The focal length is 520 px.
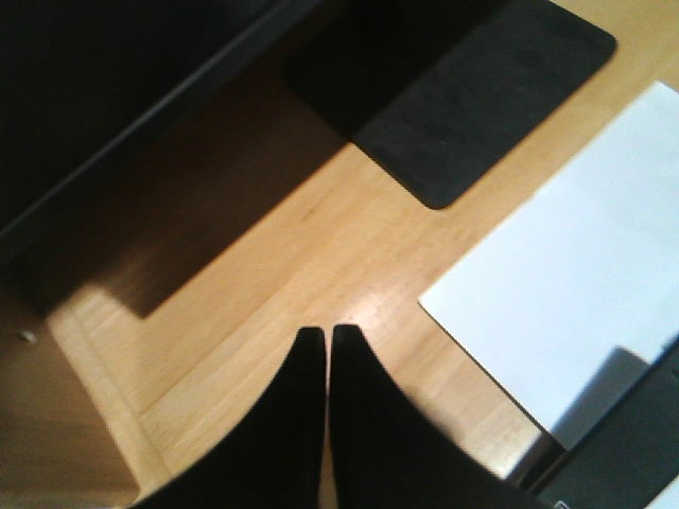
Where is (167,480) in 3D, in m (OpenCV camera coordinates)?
(-0.094, 0.148, 0.321)

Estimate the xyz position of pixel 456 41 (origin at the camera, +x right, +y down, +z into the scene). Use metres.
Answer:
(0.096, -0.140, 0.386)

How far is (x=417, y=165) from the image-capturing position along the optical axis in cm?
35.3

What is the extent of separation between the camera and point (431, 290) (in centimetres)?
32.2

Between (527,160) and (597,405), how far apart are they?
0.497 ft

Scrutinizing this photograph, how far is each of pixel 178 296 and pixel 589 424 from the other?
10.15 inches

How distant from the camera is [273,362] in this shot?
328 millimetres

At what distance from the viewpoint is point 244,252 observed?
36.5 cm

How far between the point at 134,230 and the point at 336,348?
32.3 centimetres

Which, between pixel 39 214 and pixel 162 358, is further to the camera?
pixel 162 358

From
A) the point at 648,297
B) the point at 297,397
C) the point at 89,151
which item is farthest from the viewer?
the point at 648,297

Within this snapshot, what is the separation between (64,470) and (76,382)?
85 millimetres

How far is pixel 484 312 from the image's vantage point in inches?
12.23

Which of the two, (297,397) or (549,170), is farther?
(549,170)

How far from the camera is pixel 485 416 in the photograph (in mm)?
291

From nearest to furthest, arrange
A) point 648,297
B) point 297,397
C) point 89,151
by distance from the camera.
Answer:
point 297,397 → point 89,151 → point 648,297

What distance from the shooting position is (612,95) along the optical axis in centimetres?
34.9

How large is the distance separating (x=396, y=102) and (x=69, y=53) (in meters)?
0.231

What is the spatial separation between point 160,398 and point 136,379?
2.2 cm

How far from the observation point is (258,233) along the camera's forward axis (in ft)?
1.211

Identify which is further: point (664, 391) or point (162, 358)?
point (162, 358)

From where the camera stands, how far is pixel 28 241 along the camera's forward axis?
22.1cm

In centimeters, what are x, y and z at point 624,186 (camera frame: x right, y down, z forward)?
(18.1, -2.9, 32.2)
